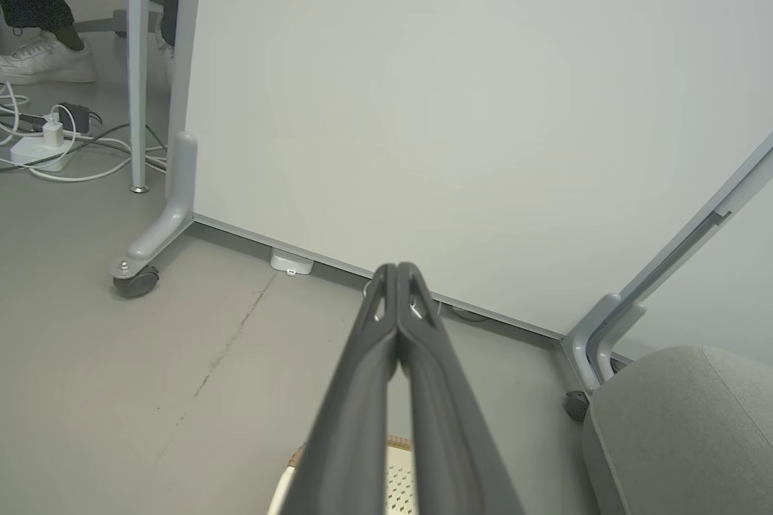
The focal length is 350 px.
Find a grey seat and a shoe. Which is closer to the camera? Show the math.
Grey seat: at (716, 435), depth ≈ 44.7 cm
Shoe: at (42, 62), depth ≈ 103.2 cm
Comparison: 44.7 < 103.2
Closer: grey seat
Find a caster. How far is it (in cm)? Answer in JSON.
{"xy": [136, 285], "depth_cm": 60.1}
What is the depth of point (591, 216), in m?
0.702
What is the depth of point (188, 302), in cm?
64.8
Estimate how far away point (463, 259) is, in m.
0.768
